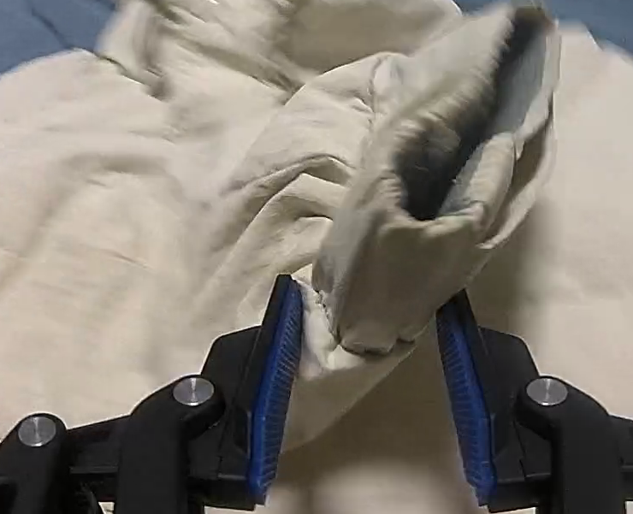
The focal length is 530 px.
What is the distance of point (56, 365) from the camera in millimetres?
231

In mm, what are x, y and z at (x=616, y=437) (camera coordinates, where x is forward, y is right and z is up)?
(64, 42, -28)

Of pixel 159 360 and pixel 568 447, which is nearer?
pixel 568 447

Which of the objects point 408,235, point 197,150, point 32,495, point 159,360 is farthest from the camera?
point 197,150

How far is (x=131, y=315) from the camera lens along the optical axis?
243 millimetres

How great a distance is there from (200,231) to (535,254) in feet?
0.471

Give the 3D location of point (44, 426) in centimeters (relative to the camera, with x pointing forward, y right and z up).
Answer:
(7.3, -4.3, -2.8)

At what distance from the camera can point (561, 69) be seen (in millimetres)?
260

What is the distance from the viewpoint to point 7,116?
0.338 m

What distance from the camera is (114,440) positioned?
0.078 meters

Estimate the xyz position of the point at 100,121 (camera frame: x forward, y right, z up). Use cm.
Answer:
(31.2, -14.1, 8.2)

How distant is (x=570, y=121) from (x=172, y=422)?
0.820 feet

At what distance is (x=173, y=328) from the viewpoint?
0.696ft

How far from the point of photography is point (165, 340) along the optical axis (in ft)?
0.693

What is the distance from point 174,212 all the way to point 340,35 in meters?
0.133

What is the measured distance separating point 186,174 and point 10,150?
0.520 feet

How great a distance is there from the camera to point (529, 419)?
73 mm

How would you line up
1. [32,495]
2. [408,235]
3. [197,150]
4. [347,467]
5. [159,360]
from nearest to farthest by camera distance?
[32,495]
[408,235]
[347,467]
[159,360]
[197,150]

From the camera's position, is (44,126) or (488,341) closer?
(488,341)

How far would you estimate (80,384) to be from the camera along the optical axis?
223 millimetres

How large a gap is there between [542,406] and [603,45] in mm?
306

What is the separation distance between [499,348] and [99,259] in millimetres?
232

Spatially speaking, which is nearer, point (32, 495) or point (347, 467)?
point (32, 495)
